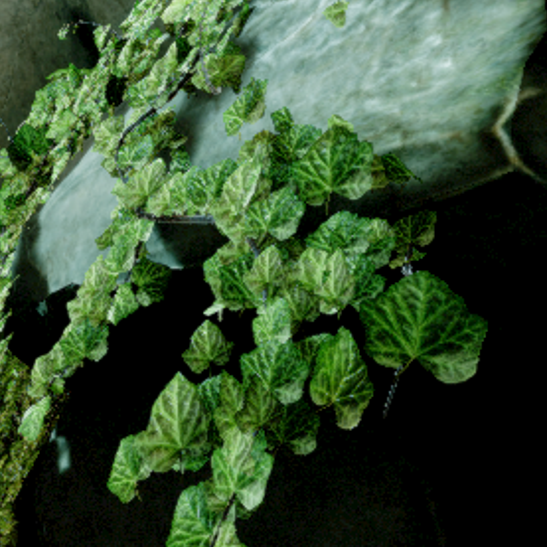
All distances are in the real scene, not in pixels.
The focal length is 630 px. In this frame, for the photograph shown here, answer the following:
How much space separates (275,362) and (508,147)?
604 mm

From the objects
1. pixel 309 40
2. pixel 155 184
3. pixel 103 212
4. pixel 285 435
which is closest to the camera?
pixel 285 435

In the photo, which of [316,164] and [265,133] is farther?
[265,133]

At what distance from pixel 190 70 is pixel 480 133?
1031mm

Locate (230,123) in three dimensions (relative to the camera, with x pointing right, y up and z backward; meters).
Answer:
(-0.14, 0.45, -1.88)

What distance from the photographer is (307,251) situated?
1.45 m

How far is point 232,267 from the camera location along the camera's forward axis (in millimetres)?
1518

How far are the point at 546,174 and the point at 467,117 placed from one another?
7.0 inches

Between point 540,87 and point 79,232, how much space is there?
183 centimetres

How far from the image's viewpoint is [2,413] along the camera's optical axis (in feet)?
16.5

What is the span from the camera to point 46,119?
11.9 feet

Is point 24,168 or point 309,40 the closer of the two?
point 309,40

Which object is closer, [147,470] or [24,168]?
[147,470]

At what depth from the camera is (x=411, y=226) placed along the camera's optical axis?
1477mm

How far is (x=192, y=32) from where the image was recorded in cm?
202

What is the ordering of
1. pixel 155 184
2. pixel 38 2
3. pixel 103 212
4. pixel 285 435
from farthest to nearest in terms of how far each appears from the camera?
pixel 38 2
pixel 103 212
pixel 155 184
pixel 285 435

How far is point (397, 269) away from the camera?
1.71 metres

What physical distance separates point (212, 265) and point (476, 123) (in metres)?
0.69

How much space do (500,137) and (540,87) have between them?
4.3 inches

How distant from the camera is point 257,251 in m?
1.49

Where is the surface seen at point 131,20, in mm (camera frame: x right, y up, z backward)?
(-732, 1306, -3068)

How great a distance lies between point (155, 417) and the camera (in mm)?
1351

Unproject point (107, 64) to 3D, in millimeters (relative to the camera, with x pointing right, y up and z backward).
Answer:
(-745, 942, -2675)
